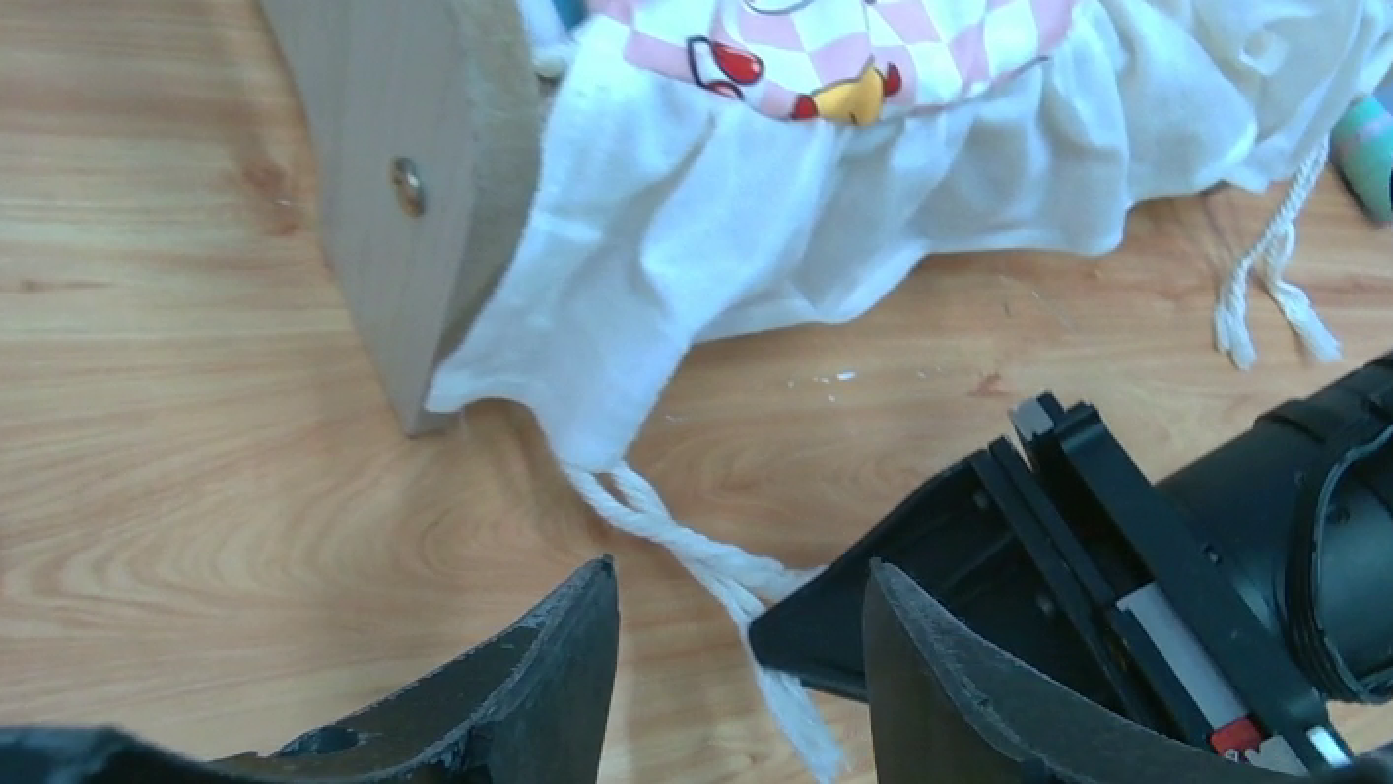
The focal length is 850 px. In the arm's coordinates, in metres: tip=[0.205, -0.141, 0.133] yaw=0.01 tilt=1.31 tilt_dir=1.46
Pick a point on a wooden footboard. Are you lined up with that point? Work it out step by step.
Wooden footboard: at (410, 67)
Spot straight below the gripper: (567, 685)
Offset right in the picture: about -0.068 m
Offset up in the picture: about 0.092 m
Picture right, in the arm's axes = (cos(yaw), sin(yaw)) = (cos(0.01), sin(0.01)) = (1.000, 0.010)
Picture up, in the arm's axes = (-sin(yaw), cos(yaw)) = (-0.010, 1.000)
Move = offset right * picture right + offset up * picture up = -0.068 * (1.000, 0.010) + 0.092 * (-0.010, 1.000) = (-0.069, 0.091) m
Goal = tip + move = (0.205, -0.141) + (-0.069, 0.091) = (0.136, -0.050) m
Length of the move = sqrt((-0.069)^2 + 0.091^2) = 0.114 m
Lined up (within 0.02 m)? 0.114 >= 0.02, so no
